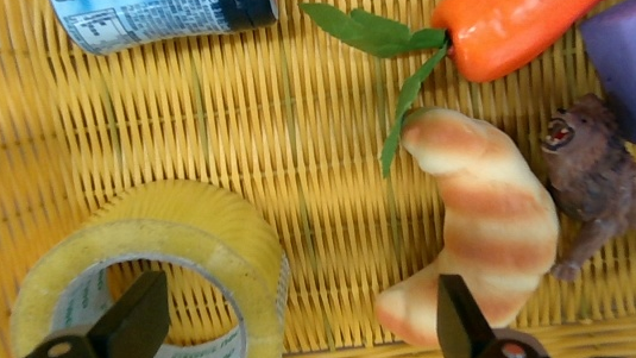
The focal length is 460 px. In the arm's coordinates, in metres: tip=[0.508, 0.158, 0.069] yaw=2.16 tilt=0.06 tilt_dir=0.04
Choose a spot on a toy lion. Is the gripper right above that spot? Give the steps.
Toy lion: pixel (621, 187)
Where the gripper would land: (318, 212)
Offset right in the image ≈ 0.131 m
Offset up in the image ≈ 0.022 m
Image right, in the arm's axes = (cos(yaw), sin(yaw)) = (cos(2.16), sin(2.16)) = (-0.556, 0.831)
Image up, in the arm's axes = (-sin(yaw), cos(yaw)) = (-0.831, -0.556)
Move = offset right × image right + offset up × image up = 0.131 × (-0.556, 0.831) + 0.022 × (-0.831, -0.556) = (-0.091, 0.097) m
New position = tip + move = (0.508, 0.158) + (-0.091, 0.097) = (0.417, 0.255) m
Distance to move = √((-0.091)² + 0.097²) = 0.133 m
Lined up (within 0.02 m)? 0.133 ≥ 0.02, so no
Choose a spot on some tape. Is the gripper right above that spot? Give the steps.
Tape: pixel (265, 270)
Where the gripper would land: (318, 212)
Offset right in the image ≈ -0.021 m
Offset up in the image ≈ -0.011 m
Image right, in the arm's axes = (cos(yaw), sin(yaw)) = (cos(2.16), sin(2.16)) = (-0.556, 0.831)
Image up, in the arm's axes = (-sin(yaw), cos(yaw)) = (-0.831, -0.556)
Move = offset right × image right + offset up × image up = -0.021 × (-0.556, 0.831) + (-0.011) × (-0.831, -0.556) = (0.021, -0.011) m
New position = tip + move = (0.508, 0.158) + (0.021, -0.011) = (0.529, 0.147) m
Distance to move = √(0.021² + (-0.011)²) = 0.024 m
Lined up (within 0.02 m)? 0.024 ≥ 0.02, so no
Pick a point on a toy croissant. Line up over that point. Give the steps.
Toy croissant: pixel (484, 228)
Where the gripper would land: (318, 212)
Offset right in the image ≈ 0.072 m
Offset up in the image ≈ 0.006 m (as if seen from straight overhead; perspective puts the point's pixel below the landing spot)
Image right, in the arm's axes = (cos(yaw), sin(yaw)) = (cos(2.16), sin(2.16)) = (-0.556, 0.831)
Image up, in the arm's axes = (-sin(yaw), cos(yaw)) = (-0.831, -0.556)
Move = offset right × image right + offset up × image up = 0.072 × (-0.556, 0.831) + 0.006 × (-0.831, -0.556) = (-0.045, 0.056) m
New position = tip + move = (0.508, 0.158) + (-0.045, 0.056) = (0.463, 0.214) m
Distance to move = √((-0.045)² + 0.056²) = 0.072 m
Already lined up (within 0.02 m)? 0.072 ≥ 0.02, so no
